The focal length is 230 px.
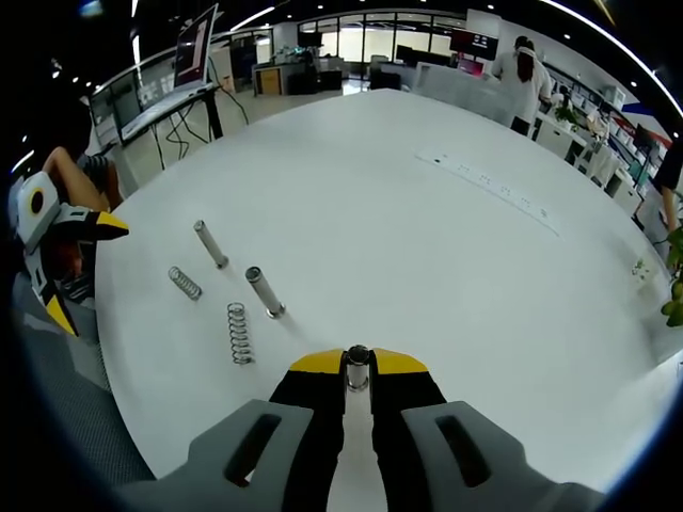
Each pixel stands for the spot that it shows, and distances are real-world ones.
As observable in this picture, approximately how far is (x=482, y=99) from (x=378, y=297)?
1.081 metres

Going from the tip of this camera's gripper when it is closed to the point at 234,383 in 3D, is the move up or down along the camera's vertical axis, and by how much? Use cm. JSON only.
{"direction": "down", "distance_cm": 4.3}

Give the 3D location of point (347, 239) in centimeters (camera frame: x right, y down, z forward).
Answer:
(-0.3, -1.5, 24.0)

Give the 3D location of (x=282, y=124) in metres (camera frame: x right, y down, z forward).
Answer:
(-0.173, -0.329, 0.492)

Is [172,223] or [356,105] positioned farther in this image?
[356,105]

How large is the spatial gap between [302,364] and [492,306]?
0.187 metres

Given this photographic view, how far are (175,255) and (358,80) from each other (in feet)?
17.243

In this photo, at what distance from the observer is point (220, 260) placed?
0.681ft

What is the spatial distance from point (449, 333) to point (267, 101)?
4490mm

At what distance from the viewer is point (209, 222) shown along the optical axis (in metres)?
0.261

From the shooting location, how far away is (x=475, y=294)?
0.639 feet

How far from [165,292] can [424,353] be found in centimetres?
27.1

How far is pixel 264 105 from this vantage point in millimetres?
3120

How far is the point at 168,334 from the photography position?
0.160m

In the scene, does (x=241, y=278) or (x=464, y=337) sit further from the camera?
(x=241, y=278)

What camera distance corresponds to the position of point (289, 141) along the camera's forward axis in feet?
1.359

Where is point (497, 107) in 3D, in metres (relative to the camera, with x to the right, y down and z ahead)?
(0.673, -0.665, 0.703)

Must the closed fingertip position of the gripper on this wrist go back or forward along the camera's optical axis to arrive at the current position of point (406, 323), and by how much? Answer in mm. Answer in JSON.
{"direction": "forward", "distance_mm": 54}

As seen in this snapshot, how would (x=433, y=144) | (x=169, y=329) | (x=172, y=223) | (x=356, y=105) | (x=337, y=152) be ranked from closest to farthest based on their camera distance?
(x=169, y=329)
(x=172, y=223)
(x=337, y=152)
(x=433, y=144)
(x=356, y=105)

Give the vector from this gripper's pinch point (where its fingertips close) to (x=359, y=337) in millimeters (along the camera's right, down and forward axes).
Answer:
(3, 6, 47)

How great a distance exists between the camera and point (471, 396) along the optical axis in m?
0.134

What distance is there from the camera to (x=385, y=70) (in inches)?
123.25

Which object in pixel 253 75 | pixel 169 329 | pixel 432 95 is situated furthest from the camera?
pixel 253 75

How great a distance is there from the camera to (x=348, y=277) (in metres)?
0.209

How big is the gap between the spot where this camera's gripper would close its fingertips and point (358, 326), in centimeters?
5.3

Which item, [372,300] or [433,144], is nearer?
[372,300]

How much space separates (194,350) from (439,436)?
20.3 centimetres
